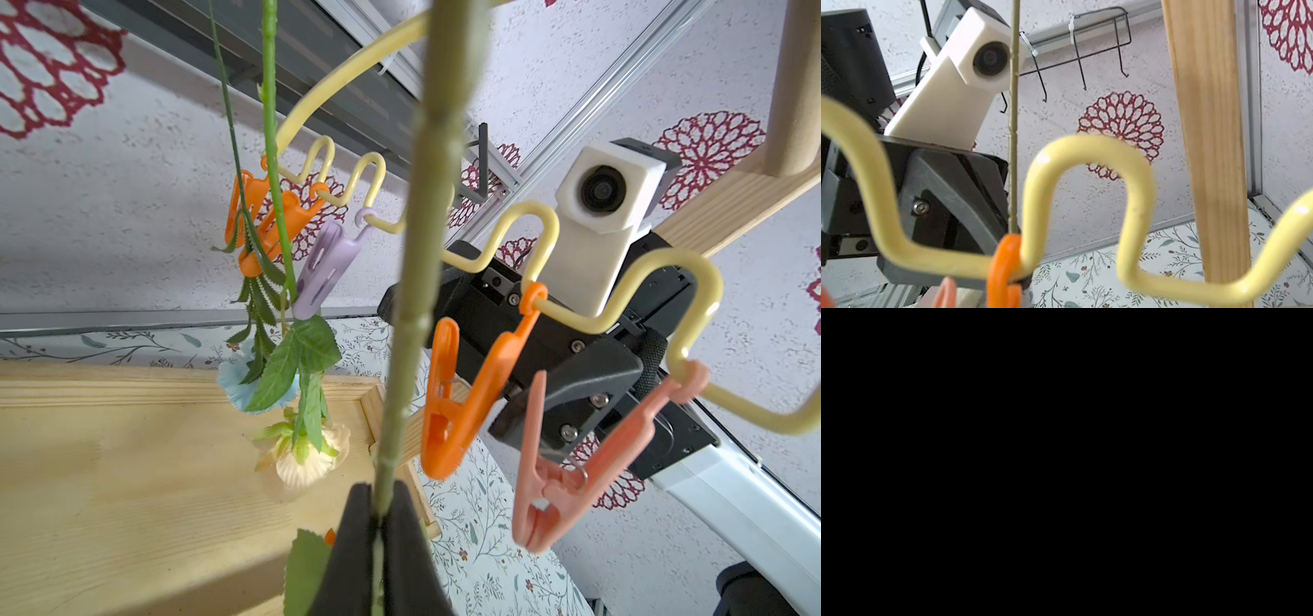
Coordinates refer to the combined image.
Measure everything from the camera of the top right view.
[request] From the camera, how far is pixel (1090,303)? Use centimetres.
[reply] It's roughly 55 cm from the lens.
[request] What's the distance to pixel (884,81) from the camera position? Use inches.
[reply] 9 in or so.
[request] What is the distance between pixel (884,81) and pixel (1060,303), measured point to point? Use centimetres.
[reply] Best guess: 45 cm.
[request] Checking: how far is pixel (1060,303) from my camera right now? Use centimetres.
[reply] It's 56 cm away.
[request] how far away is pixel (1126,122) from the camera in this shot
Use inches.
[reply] 25 in or so.
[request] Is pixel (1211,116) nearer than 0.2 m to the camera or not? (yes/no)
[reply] No.
